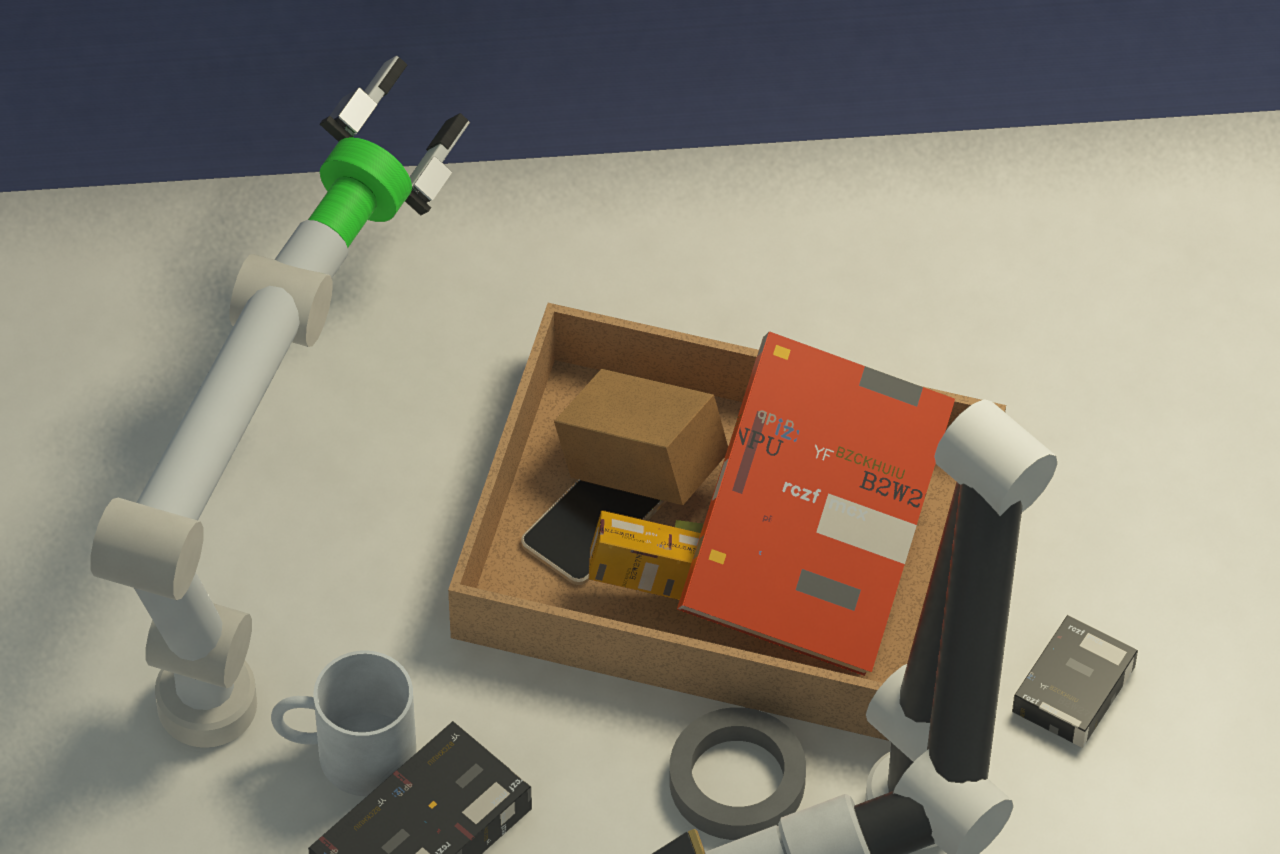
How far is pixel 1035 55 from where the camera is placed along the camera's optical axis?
14.561ft

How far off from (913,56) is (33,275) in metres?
0.790

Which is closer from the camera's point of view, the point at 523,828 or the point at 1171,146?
the point at 523,828

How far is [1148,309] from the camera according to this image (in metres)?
4.411

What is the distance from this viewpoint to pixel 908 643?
4.215 metres

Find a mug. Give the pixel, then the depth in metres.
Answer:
(357, 720), 4.170 metres

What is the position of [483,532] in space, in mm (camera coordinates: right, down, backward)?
(-130, 88, -4216)

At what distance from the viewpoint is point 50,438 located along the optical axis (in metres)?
4.330

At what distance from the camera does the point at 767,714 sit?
13.620 feet

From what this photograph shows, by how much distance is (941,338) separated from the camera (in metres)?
4.393

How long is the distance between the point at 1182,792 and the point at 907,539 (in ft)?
1.001

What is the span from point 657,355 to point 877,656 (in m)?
0.332

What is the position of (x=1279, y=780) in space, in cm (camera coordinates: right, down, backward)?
(52.2, 28.9, -414.6)

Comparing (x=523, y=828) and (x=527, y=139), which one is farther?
(x=527, y=139)

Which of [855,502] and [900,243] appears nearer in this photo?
[855,502]

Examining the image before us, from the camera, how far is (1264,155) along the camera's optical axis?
14.782 ft

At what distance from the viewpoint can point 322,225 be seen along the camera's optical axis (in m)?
4.234

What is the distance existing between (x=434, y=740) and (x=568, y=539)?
239mm
